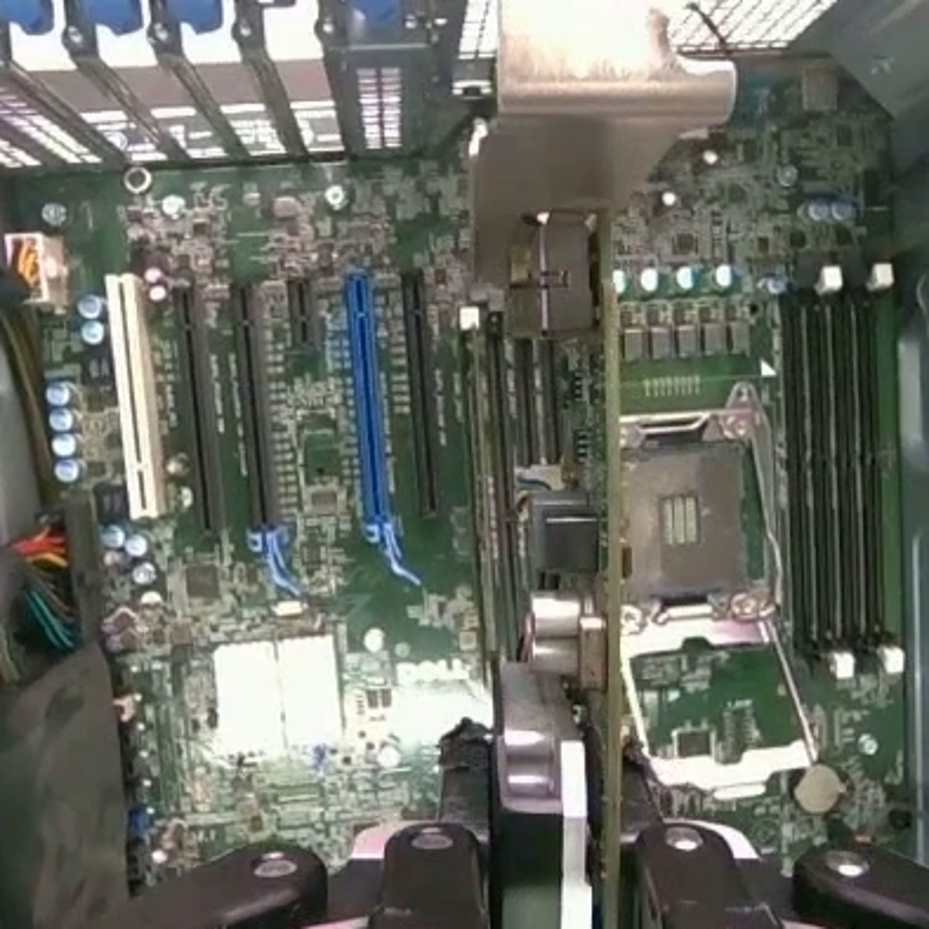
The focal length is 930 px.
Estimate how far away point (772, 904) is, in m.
0.101
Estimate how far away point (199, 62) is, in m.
0.237
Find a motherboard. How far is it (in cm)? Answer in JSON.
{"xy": [310, 684], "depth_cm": 34.5}
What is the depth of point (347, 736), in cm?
35.4
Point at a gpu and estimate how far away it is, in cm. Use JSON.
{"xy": [559, 281], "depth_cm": 12.9}
